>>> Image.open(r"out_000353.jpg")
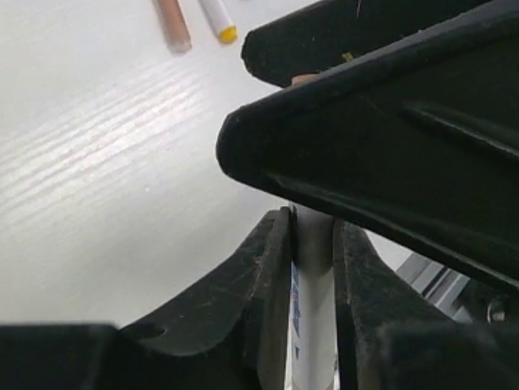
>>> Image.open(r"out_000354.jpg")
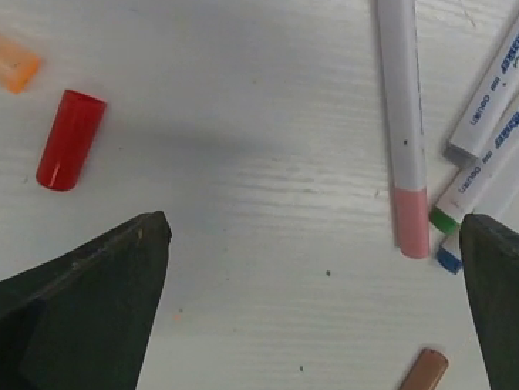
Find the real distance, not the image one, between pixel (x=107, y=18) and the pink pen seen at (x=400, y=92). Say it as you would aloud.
Ten centimetres.
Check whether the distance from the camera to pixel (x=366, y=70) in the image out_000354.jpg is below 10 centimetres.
Nope.
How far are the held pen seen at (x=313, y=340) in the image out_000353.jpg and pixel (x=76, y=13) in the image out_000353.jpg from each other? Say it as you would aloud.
Twenty-five centimetres.
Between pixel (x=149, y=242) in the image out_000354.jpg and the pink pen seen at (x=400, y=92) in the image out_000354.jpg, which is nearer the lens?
Pixel (x=149, y=242) in the image out_000354.jpg.
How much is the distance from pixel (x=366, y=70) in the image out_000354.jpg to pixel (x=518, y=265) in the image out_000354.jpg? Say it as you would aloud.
Eleven centimetres.
